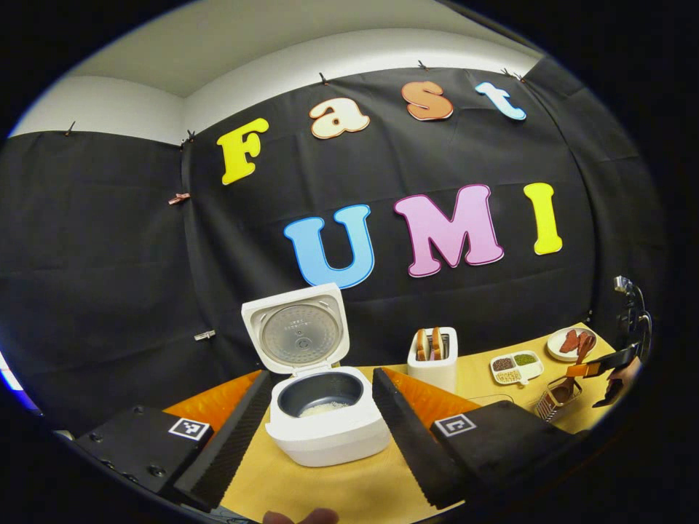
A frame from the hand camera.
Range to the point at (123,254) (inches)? 23.0 inches or so.
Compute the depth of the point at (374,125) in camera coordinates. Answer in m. 0.758 metres.
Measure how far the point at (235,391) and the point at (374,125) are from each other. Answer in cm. It comes to 96.3 centimetres.
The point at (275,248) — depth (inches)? About 34.1 inches.
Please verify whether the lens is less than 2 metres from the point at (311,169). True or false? true
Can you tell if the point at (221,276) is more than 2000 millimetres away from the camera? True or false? false
